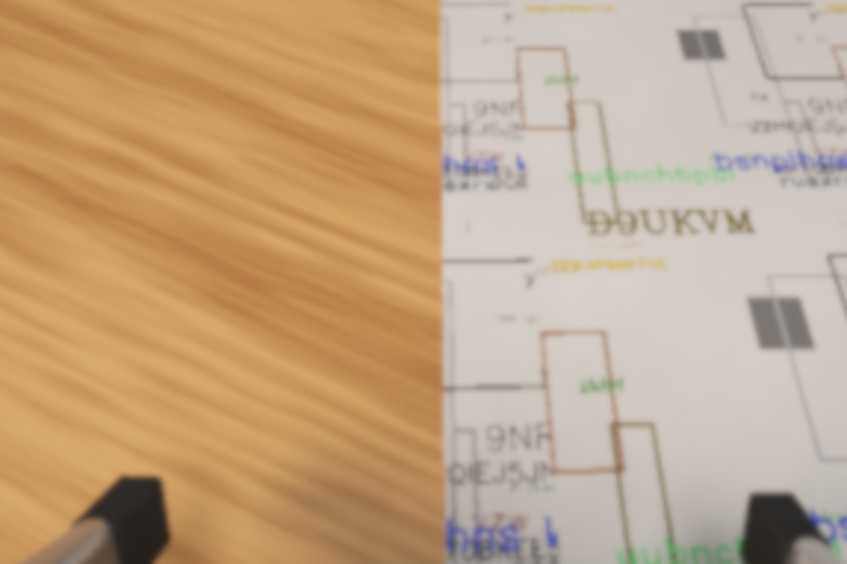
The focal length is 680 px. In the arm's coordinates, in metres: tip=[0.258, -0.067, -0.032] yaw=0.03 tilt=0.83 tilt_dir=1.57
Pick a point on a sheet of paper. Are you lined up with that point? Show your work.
Sheet of paper: pixel (824, 261)
Going straight down, the gripper lands at: (454, 545)
Offset right in the image ≈ 0.091 m
Offset up in the image ≈ 0.073 m
Image right, in the arm's axes = (cos(yaw), sin(yaw)) = (cos(0.03), sin(0.03)) = (1.000, 0.030)
Image up, in the arm's axes = (-sin(yaw), cos(yaw)) = (-0.030, 1.000)
Move = offset right · image right + offset up · image up = 0.091 · (1.000, 0.030) + 0.073 · (-0.030, 1.000) = (0.089, 0.076) m
Target = tip + move = (0.258, -0.067) + (0.089, 0.076) = (0.347, 0.009) m
Length of the move = √(0.089² + 0.076²) = 0.117 m
Lined up (within 0.02 m)? 0.117 ≥ 0.02, so no
